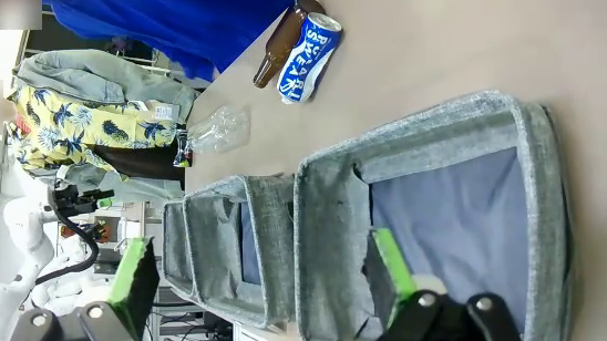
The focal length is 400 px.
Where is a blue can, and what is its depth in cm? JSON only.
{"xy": [320, 35], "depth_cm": 53.3}
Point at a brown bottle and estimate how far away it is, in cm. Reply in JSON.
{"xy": [286, 35], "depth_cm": 60.7}
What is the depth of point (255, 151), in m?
0.78
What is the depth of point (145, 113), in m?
1.21
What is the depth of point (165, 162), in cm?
134.2
